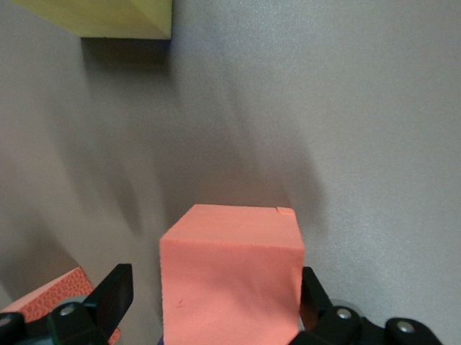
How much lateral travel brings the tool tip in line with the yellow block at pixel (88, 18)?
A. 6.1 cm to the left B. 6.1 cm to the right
A
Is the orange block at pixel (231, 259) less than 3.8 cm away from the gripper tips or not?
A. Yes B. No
B
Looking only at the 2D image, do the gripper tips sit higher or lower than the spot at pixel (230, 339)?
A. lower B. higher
B
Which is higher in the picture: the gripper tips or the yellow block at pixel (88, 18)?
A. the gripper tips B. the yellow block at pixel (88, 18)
B
